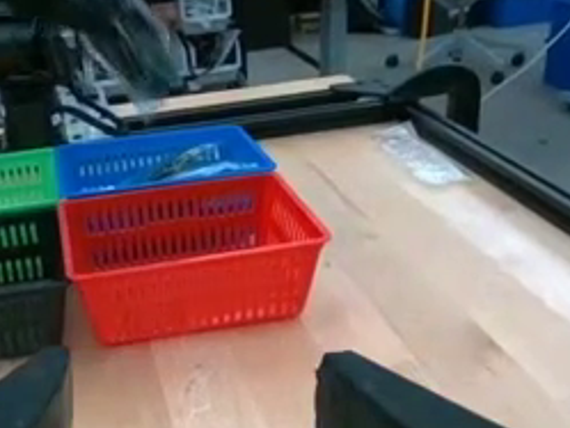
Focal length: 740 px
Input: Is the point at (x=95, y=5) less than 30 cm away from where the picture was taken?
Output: no
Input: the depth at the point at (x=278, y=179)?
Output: roughly 50.6 cm
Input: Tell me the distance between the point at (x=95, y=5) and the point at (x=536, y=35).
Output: roughly 366.9 cm
